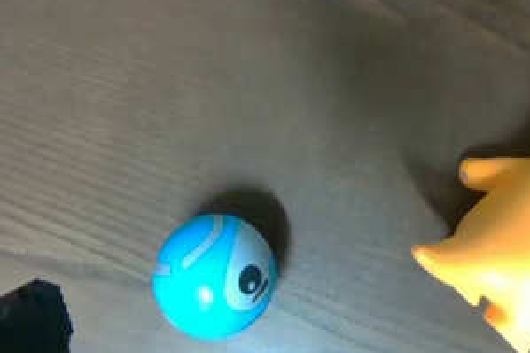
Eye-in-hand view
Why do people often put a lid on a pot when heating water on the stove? A lid keeps the heat in, so the water boils faster.
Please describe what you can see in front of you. A blue ball with a cartoon-like eye on it rests on a grey-brown surface with a wood-like grain. At the right edge is part of a yellow-orange object with rounded, pointed projections, and something black pokes in at the lower left.
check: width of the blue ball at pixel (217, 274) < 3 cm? No.
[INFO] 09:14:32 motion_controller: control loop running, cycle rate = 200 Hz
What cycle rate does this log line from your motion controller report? The reported cycle rate is 200 Hz.
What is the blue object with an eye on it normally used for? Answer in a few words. Playing with
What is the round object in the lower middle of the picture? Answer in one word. Ball
